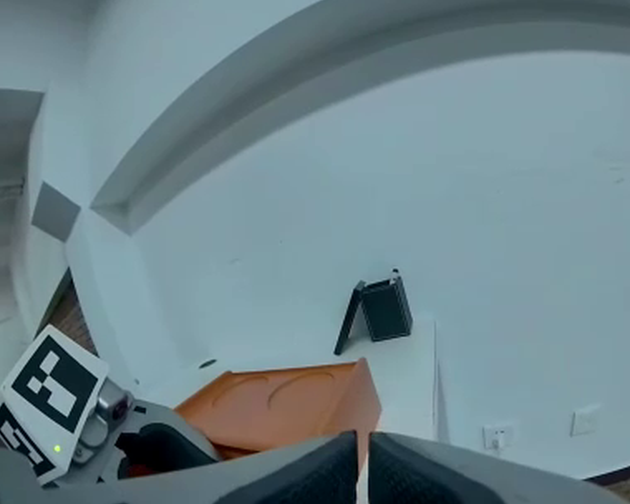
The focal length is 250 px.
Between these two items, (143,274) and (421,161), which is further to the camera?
(143,274)

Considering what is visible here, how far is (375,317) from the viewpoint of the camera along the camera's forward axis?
526 millimetres

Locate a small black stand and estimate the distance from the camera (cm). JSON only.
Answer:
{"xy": [383, 310], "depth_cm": 51.7}

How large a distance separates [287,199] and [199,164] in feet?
1.338

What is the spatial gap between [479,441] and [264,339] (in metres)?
0.802

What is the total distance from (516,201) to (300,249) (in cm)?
57.7

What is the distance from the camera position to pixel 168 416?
20.1 cm

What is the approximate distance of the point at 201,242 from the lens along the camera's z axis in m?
0.923

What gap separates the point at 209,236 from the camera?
0.901 m

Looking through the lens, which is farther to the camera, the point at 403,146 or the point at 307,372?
the point at 403,146

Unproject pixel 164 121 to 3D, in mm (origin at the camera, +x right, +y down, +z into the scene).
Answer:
(-502, -446, 790)

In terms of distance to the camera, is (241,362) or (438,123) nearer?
(438,123)

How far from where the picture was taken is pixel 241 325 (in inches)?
34.23

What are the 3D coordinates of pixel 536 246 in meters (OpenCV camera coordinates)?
(0.515, -0.040, 0.466)

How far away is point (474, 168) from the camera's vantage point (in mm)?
526

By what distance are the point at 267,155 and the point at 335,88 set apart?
10.59 inches

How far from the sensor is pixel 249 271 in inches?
32.64

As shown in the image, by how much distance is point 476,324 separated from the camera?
1.762ft
